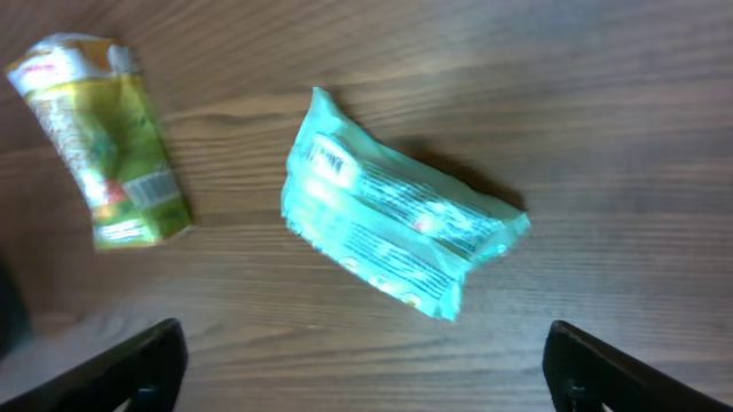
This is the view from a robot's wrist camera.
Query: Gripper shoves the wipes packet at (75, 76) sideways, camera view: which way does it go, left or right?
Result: Left.
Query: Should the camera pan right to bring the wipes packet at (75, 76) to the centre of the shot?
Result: No.
